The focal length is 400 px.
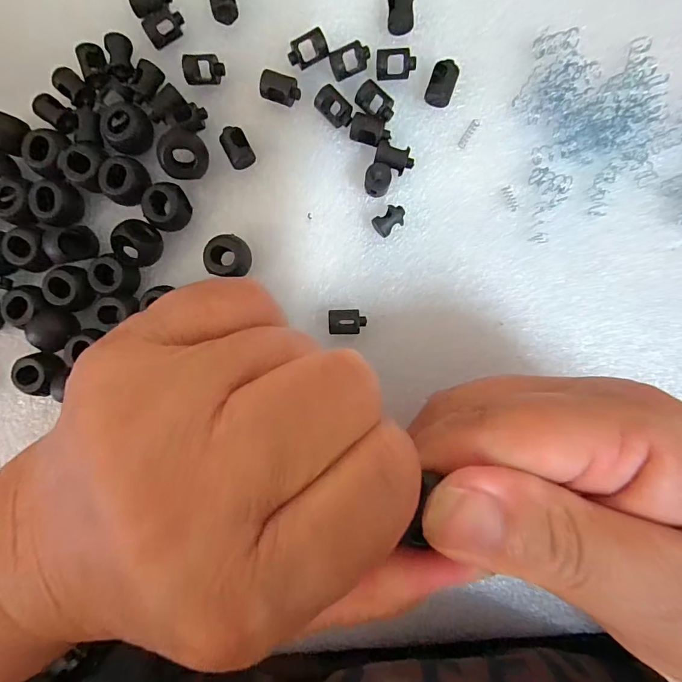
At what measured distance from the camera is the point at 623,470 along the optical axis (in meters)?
0.089

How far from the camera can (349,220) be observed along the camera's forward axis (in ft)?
0.533

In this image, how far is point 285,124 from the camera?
0.160 meters

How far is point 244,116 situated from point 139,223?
0.060 meters

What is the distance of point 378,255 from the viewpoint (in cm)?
16.3

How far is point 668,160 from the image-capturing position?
0.152m

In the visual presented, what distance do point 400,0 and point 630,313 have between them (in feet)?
0.488

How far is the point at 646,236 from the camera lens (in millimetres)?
157

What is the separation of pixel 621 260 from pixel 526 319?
4.3 cm

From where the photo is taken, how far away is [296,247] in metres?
0.164

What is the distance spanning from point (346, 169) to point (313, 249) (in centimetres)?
3.4

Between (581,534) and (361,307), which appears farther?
(361,307)

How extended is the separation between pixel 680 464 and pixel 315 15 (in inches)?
7.44

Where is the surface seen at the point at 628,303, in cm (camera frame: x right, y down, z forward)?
(11.4, -1.5, 15.9)

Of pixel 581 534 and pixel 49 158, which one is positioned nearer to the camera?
pixel 581 534

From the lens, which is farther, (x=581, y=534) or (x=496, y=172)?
(x=496, y=172)

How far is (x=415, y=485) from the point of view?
81 millimetres

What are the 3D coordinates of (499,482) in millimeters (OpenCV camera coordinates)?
(36, 32, 90)

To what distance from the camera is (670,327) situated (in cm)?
15.9

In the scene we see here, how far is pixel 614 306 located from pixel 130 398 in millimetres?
173

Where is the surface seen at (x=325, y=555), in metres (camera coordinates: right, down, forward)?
(-0.003, 0.039, 0.072)
